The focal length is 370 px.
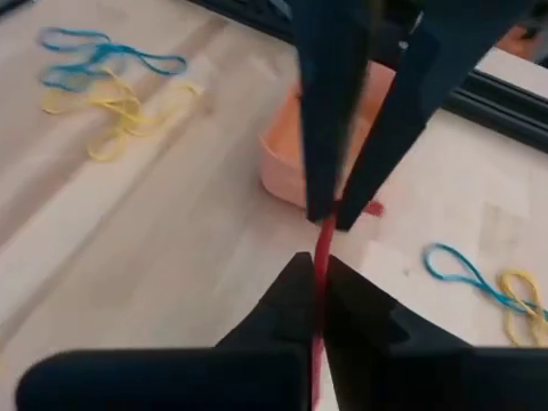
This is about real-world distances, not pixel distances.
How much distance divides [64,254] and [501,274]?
34.5 centimetres

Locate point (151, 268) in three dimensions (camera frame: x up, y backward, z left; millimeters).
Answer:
(-45, -263, 87)

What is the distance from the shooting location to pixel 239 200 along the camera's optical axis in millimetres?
307

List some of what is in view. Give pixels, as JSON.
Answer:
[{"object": "red rubber band", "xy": [321, 244]}]

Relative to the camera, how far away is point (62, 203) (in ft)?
0.913

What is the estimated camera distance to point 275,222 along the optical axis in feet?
0.990

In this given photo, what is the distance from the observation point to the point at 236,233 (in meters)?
0.290

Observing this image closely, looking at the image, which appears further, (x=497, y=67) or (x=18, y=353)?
(x=497, y=67)

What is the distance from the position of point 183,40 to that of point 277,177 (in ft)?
0.746

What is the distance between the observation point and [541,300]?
30.3 cm

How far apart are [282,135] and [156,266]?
6.50 inches

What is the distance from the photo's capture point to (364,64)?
0.096m

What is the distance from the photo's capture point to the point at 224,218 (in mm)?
295

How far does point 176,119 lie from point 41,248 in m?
0.157

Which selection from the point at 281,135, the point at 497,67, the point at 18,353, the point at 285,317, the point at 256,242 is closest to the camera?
the point at 285,317

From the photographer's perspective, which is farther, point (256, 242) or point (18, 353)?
point (256, 242)

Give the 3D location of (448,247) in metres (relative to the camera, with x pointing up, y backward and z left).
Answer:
(-0.036, -0.316, -0.151)

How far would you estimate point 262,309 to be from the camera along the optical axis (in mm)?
71
